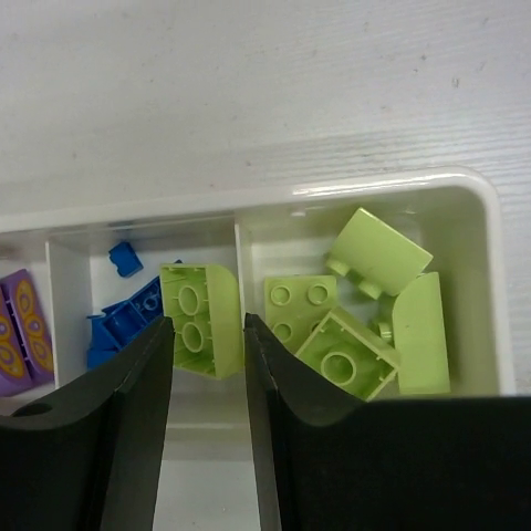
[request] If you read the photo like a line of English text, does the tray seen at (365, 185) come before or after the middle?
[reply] after
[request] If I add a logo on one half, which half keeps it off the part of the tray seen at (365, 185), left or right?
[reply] left
